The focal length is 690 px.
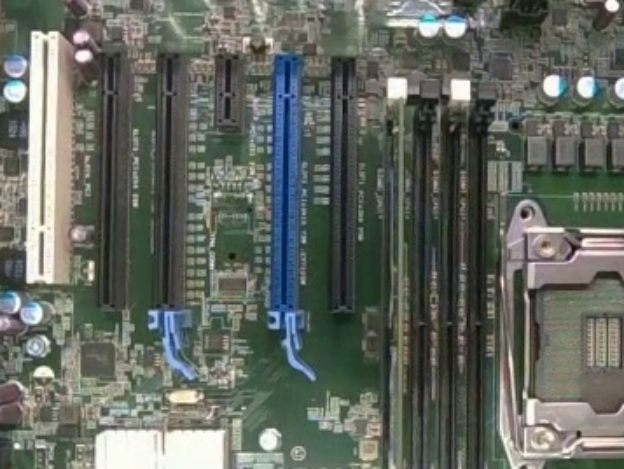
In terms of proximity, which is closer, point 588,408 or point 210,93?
point 588,408

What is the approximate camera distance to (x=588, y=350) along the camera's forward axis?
24.1cm

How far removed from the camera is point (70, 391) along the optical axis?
0.833 feet

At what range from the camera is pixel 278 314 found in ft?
0.794

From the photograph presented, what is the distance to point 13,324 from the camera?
249 mm

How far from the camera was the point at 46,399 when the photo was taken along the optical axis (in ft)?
0.834

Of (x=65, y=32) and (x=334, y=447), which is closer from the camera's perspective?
(x=334, y=447)

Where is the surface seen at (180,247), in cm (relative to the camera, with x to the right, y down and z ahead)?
(-4.7, 0.5, 25.5)

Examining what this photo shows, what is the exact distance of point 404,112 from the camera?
255 millimetres

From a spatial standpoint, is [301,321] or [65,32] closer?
[301,321]

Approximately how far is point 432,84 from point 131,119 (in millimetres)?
110

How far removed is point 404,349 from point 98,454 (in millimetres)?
113

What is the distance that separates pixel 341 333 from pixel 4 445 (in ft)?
0.413

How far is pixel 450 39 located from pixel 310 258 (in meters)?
0.096

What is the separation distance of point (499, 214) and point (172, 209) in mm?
118

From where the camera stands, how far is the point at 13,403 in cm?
25.1

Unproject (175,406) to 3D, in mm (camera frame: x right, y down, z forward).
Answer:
(-49, 63, 251)

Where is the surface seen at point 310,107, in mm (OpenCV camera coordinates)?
(0, -46, 260)

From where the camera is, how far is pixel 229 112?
0.255 metres

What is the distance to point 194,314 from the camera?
0.254m

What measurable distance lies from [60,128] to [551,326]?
0.187m
